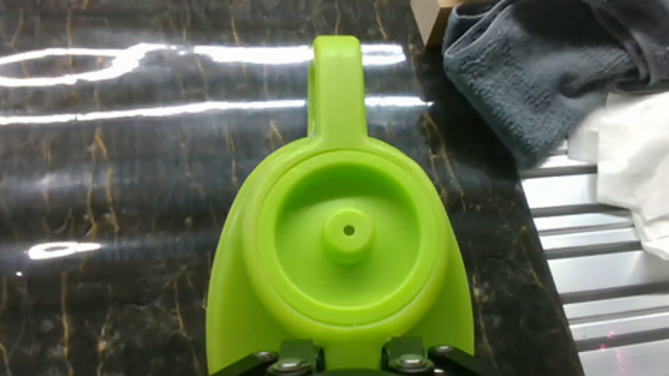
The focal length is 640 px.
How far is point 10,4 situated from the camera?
599 mm

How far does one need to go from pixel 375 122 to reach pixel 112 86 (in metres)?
0.237

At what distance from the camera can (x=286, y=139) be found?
57.4 cm

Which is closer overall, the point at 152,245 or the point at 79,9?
the point at 152,245

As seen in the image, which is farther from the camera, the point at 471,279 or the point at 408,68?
the point at 408,68

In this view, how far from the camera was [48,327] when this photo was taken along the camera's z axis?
48.0 centimetres

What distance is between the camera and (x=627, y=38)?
60.8 centimetres

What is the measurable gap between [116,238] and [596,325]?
0.400 m

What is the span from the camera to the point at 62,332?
48.0cm

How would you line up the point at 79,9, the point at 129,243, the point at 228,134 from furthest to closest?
1. the point at 79,9
2. the point at 228,134
3. the point at 129,243

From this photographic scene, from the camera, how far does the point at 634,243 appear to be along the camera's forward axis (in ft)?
1.886

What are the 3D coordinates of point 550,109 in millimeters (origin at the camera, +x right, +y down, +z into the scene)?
(204, -74, 592)

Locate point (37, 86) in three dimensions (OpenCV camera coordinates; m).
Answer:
(-0.257, -0.088, 0.565)

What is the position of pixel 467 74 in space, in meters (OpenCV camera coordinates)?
(0.117, -0.100, 0.556)

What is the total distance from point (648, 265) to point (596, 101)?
16.5cm

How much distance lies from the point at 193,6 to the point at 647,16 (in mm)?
439

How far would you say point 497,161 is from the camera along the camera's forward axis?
0.592m

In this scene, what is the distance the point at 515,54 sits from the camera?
0.586 meters

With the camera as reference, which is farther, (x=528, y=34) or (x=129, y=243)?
(x=528, y=34)

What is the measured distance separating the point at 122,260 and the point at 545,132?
1.251 ft

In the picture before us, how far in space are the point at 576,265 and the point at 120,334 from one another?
38.0 cm

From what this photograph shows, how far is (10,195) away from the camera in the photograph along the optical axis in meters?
0.519

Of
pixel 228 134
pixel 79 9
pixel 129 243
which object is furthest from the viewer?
pixel 79 9
